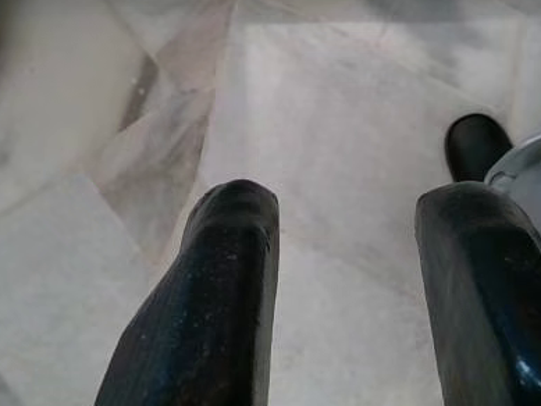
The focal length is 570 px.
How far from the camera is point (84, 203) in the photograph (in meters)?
0.712

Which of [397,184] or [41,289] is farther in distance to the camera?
[41,289]

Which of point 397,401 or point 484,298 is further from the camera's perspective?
point 397,401

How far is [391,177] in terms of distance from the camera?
0.615 metres

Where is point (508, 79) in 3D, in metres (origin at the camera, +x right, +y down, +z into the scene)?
(0.253, -0.131, 0.574)

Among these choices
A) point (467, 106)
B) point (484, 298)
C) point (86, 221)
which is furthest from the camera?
point (86, 221)

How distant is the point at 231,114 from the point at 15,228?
326 millimetres

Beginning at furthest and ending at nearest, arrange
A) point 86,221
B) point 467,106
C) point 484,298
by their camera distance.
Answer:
point 86,221 > point 467,106 > point 484,298

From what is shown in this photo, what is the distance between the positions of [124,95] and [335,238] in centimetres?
30.9

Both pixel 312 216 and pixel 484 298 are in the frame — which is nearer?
pixel 484 298

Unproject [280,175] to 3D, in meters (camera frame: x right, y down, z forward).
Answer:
(0.011, -0.032, 0.649)

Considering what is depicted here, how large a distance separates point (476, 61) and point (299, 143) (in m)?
0.213

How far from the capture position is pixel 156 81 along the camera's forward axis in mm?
676

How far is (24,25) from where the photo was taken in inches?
28.92

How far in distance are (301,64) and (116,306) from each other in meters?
0.372

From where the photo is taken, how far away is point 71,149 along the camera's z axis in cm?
71.9

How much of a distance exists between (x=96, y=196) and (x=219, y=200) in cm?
65.5

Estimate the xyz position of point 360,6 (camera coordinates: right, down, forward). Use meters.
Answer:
(0.100, -0.219, 0.603)

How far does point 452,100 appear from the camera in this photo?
59.0 centimetres

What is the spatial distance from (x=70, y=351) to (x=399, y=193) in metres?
0.461

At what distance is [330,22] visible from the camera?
24.17 inches

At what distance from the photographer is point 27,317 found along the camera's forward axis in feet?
2.486

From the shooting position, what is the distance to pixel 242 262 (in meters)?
0.070
